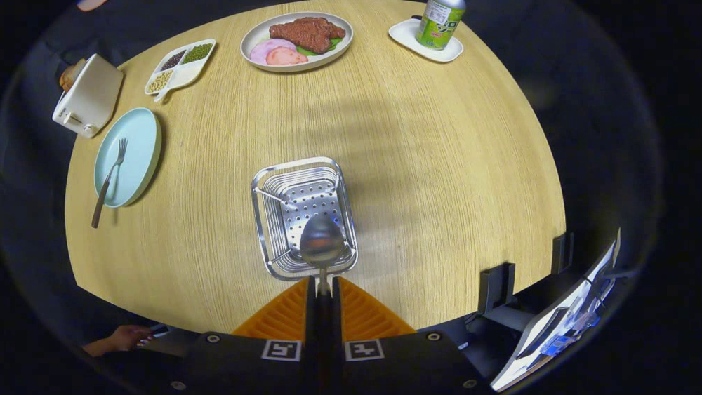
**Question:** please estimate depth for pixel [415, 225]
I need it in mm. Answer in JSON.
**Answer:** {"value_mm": 280}

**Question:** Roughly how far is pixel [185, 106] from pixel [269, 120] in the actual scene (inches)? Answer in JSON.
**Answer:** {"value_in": 7.0}

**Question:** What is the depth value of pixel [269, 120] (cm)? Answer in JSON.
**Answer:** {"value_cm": 29.1}

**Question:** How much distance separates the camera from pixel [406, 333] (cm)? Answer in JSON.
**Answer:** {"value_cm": 8.0}

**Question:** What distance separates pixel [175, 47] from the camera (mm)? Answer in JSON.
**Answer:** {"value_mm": 319}

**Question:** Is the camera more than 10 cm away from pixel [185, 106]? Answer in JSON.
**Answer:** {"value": true}

